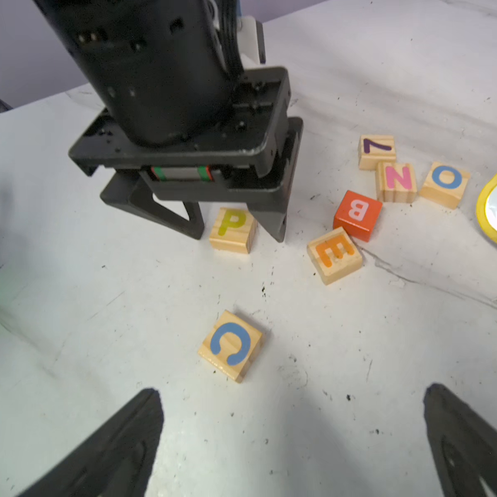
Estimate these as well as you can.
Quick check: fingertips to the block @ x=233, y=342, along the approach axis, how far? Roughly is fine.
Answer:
6cm more.
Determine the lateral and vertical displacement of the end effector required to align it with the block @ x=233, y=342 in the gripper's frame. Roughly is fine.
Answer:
Move the gripper 3cm left and 4cm down.
